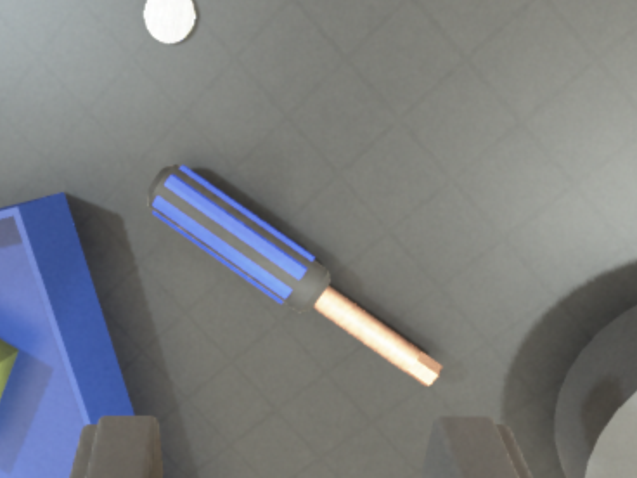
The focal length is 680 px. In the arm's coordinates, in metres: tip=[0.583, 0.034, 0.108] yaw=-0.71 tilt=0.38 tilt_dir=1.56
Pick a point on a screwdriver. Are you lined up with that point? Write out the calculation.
Screwdriver: pixel (272, 262)
Going straight down, the gripper lands at: (359, 252)
Error right in the image: about -0.029 m
Error up in the image: about -0.001 m
Image right, in the arm's axes = (cos(yaw), sin(yaw)) = (cos(-0.71), sin(-0.71)) = (0.758, -0.652)
Image up, in the arm's axes = (-sin(yaw), cos(yaw)) = (0.652, 0.758)
Move = error right * image right + error up * image up = -0.029 * (0.758, -0.652) + (-0.001) * (0.652, 0.758) = (-0.023, 0.018) m
Goal = tip + move = (0.583, 0.034) + (-0.023, 0.018) = (0.560, 0.052) m
Length of the move = sqrt((-0.023)^2 + 0.018^2) = 0.029 m
Lined up (within 0.02 m)? 0.029 >= 0.02, so no
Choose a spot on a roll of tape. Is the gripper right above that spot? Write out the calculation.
Roll of tape: pixel (636, 416)
Going straight down, the gripper lands at: (359, 252)
Error right in the image: about 0.085 m
Error up in the image: about -0.033 m
Image right, in the arm's axes = (cos(yaw), sin(yaw)) = (cos(-0.71), sin(-0.71)) = (0.758, -0.652)
Image up, in the arm's axes = (-sin(yaw), cos(yaw)) = (0.652, 0.758)
Move = error right * image right + error up * image up = 0.085 * (0.758, -0.652) + (-0.033) * (0.652, 0.758) = (0.043, -0.080) m
Goal = tip + move = (0.583, 0.034) + (0.043, -0.080) = (0.626, -0.046) m
Length of the move = sqrt(0.043^2 + (-0.080)^2) = 0.091 m
Lined up (within 0.02 m)? 0.091 >= 0.02, so no
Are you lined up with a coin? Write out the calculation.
Coin: pixel (170, 14)
Going straight down, the gripper lands at: (359, 252)
Error right in the image: about -0.071 m
Error up in the image: about 0.083 m
Image right, in the arm's axes = (cos(yaw), sin(yaw)) = (cos(-0.71), sin(-0.71)) = (0.758, -0.652)
Image up, in the arm's axes = (-sin(yaw), cos(yaw)) = (0.652, 0.758)
Move = error right * image right + error up * image up = -0.071 * (0.758, -0.652) + 0.083 * (0.652, 0.758) = (0.000, 0.109) m
Goal = tip + move = (0.583, 0.034) + (0.000, 0.109) = (0.583, 0.143) m
Length of the move = sqrt(0.000^2 + 0.109^2) = 0.109 m
Lined up (within 0.02 m)? 0.109 >= 0.02, so no
